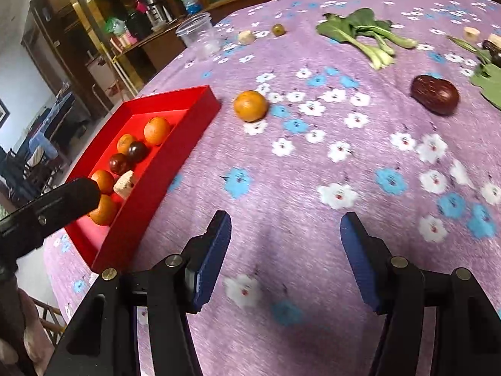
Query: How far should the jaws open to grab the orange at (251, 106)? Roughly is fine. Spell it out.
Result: three centimetres
